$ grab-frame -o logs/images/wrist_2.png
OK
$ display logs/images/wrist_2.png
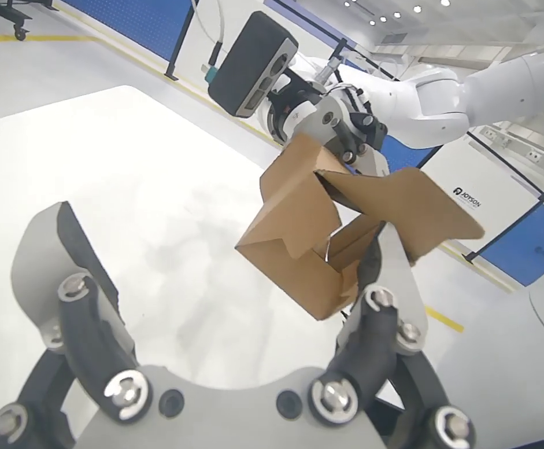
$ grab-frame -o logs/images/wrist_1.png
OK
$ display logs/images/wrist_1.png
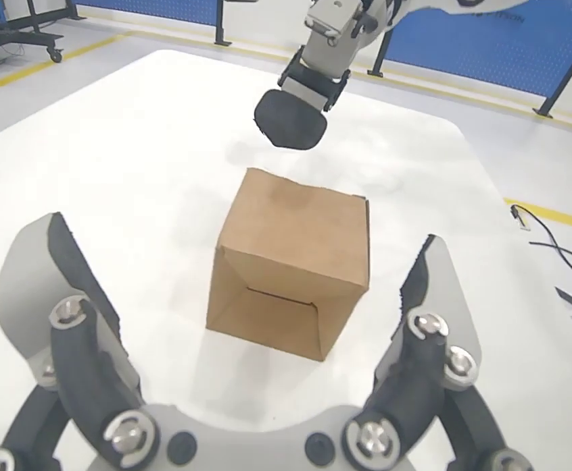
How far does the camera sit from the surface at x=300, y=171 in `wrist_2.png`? 0.6 feet
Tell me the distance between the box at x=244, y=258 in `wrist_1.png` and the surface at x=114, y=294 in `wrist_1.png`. 0.4 feet
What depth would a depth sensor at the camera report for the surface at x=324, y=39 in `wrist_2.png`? 9.8 feet
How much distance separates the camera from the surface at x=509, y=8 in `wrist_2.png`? 14.5 feet
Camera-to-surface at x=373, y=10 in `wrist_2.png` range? 18.9 feet
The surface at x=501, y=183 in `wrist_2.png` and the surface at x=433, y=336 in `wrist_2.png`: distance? 7.4 feet
